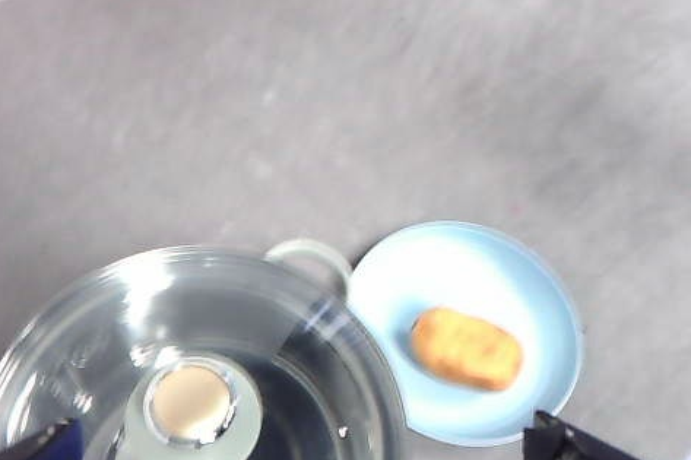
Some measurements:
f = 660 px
Would a 0.091m advance of the TCP along its approach vector fall short of the lid at pixel (231, 396)?
Answer:
yes
Give the horizontal offset in the image from the fingertips to the lid at pixel (231, 396). Give it in meters. No need to be exact.
Answer:
0.04m left
